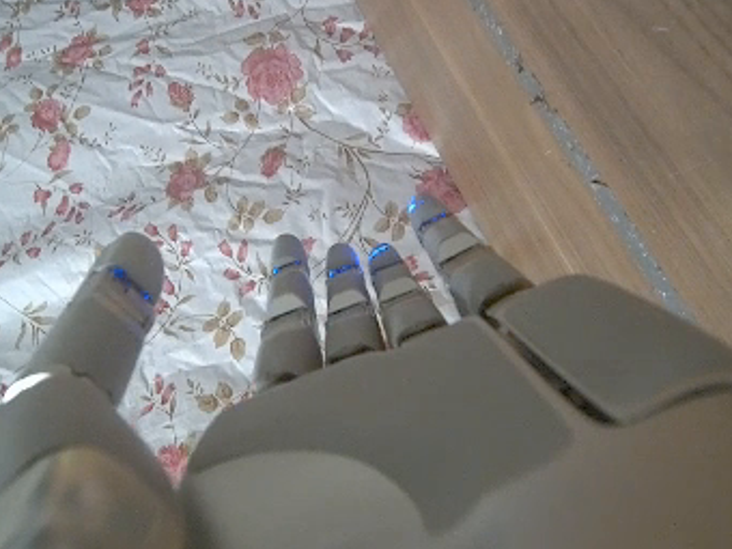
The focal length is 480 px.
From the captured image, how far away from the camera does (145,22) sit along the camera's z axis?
2.156 feet

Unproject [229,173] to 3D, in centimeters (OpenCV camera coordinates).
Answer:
(-17.5, -11.9, 59.4)

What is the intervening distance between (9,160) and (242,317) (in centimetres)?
41.0

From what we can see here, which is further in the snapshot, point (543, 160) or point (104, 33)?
point (104, 33)

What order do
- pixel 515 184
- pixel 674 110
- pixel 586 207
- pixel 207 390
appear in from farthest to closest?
pixel 207 390 → pixel 515 184 → pixel 586 207 → pixel 674 110

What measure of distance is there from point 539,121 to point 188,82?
0.493m

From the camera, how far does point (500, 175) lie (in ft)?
1.377

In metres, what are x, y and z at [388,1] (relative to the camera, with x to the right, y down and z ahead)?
(0.022, -0.265, 0.494)

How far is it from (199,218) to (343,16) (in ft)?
1.028

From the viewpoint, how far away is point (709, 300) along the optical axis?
0.244m

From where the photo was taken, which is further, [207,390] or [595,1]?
[207,390]

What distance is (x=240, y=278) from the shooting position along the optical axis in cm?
55.4

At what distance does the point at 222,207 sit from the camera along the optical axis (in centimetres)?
57.7

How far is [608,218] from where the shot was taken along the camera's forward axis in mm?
294

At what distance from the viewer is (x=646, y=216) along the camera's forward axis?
25.8 cm

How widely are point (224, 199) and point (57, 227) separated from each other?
234mm

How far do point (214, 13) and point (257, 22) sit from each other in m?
0.068

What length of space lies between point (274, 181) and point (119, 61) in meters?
0.297

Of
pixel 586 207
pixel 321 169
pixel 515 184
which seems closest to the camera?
pixel 586 207

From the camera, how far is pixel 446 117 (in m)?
0.482

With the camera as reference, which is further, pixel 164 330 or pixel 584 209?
pixel 164 330

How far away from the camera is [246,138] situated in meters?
0.610

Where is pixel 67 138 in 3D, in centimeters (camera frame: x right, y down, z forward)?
(-41.1, -17.2, 62.3)
